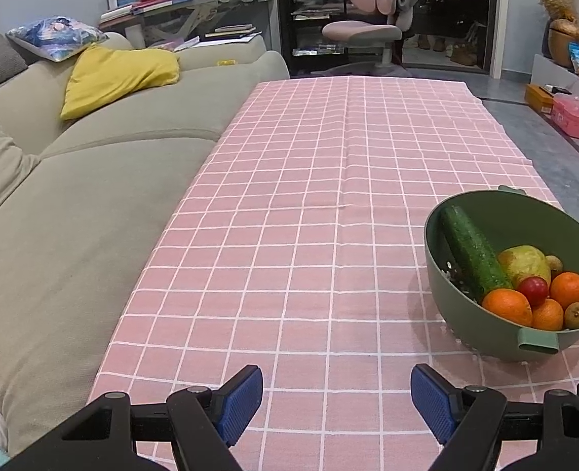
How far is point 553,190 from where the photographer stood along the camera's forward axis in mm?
1185

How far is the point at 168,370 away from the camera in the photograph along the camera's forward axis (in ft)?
1.067

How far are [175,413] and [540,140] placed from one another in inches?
78.77

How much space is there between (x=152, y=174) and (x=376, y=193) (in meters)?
0.412

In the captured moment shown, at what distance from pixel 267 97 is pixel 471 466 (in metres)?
0.970

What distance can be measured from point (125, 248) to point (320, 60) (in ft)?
7.928

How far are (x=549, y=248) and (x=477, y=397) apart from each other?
0.349 metres

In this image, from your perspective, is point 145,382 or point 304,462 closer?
point 304,462

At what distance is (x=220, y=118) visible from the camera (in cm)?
87.9

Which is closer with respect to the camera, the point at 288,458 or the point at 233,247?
the point at 288,458

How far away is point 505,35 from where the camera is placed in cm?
221.8

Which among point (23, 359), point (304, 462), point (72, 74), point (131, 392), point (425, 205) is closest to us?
point (304, 462)

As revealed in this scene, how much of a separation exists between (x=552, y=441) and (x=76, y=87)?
1412mm

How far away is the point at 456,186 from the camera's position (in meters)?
0.516

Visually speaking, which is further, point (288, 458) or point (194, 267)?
point (194, 267)

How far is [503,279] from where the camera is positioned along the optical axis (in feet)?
0.956

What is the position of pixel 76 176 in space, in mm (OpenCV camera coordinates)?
(-451, -134, 702)

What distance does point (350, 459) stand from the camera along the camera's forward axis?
0.795 feet

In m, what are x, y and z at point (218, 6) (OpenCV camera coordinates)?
(-0.376, -1.124, 1.589)

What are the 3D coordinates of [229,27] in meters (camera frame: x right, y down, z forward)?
(-0.295, -0.941, 1.516)

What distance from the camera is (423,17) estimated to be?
120.41 inches

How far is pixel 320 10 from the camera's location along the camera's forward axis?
2364 mm

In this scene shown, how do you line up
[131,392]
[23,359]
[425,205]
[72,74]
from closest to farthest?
[131,392] → [23,359] → [425,205] → [72,74]
